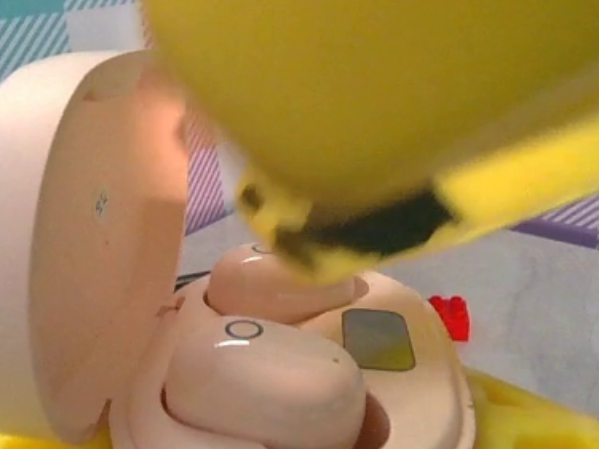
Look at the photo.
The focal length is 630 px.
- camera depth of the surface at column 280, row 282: 8.4 cm
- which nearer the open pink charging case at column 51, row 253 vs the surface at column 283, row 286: The open pink charging case at column 51, row 253
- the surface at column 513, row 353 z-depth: 48.1 cm
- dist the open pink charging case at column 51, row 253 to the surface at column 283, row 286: 3.7 cm
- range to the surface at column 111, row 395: 6.5 cm
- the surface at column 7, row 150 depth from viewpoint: 4.9 cm
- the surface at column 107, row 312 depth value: 6.8 cm
